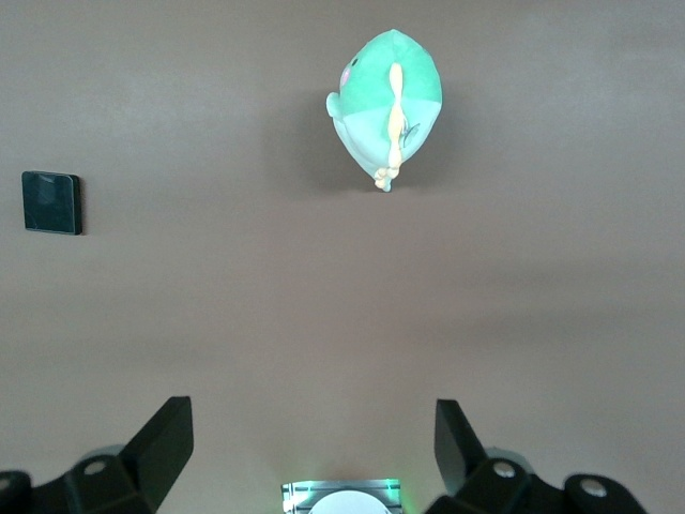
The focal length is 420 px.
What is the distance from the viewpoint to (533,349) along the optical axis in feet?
2.047

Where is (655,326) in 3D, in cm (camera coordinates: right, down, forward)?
(46.4, 10.1, 61.3)

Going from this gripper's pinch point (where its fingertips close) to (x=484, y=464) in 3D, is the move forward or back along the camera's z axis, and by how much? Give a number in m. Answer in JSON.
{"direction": "back", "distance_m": 0.053}

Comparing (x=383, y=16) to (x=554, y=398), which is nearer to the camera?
(x=383, y=16)

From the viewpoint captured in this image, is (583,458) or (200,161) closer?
(200,161)

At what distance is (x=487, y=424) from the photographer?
0.651 m

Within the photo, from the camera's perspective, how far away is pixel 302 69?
549 mm

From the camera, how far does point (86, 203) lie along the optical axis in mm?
591

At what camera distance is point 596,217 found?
1.908 ft

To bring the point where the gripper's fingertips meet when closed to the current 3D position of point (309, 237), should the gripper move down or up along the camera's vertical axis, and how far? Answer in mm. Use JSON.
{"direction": "up", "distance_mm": 90}

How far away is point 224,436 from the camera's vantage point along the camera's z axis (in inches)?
26.12

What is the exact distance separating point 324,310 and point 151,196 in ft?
0.976

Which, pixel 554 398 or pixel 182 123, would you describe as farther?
pixel 554 398

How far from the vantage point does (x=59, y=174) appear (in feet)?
1.873

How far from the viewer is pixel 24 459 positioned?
678 millimetres

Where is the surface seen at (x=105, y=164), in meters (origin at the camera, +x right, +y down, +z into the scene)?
(-0.338, -0.133, 0.580)

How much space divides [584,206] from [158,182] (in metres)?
0.602

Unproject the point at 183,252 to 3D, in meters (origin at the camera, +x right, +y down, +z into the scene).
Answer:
(-0.236, -0.009, 0.603)

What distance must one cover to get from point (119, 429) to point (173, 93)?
1.738 ft

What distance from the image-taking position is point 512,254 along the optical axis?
0.595 metres

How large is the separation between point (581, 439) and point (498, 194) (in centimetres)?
41.9

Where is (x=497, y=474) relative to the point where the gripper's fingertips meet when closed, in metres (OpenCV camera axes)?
(0.048, -0.006, -0.062)

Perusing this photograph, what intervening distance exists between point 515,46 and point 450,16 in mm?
94

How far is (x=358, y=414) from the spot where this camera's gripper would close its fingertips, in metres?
0.523

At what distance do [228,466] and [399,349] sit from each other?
0.344 m
